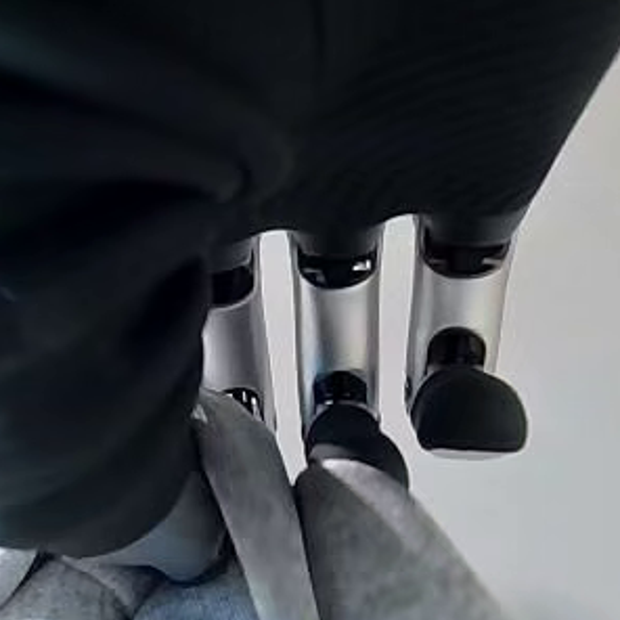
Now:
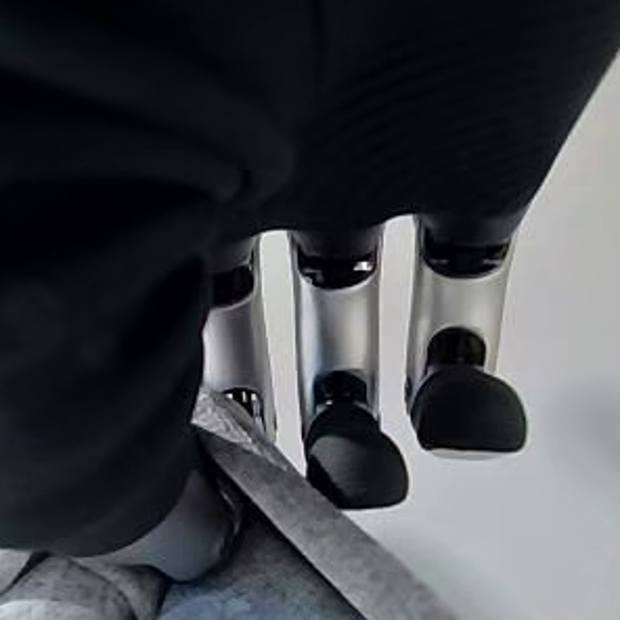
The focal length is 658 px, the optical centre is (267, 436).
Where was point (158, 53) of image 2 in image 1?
on the gripper
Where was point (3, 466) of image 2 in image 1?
on the gripper
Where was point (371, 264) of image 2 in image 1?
on the gripper
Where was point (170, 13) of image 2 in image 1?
on the gripper
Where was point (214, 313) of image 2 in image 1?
on the gripper
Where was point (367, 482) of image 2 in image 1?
on the gripper
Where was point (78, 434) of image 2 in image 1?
on the gripper
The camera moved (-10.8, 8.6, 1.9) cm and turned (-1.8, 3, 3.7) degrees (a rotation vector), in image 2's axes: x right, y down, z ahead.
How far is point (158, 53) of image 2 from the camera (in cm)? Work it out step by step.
Same point in image 1: it moves with the camera, so can't triangulate
Depth ~ 5.4 cm
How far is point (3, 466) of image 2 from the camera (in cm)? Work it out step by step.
Same point in image 1: it moves with the camera, so can't triangulate
Depth ~ 6.6 cm
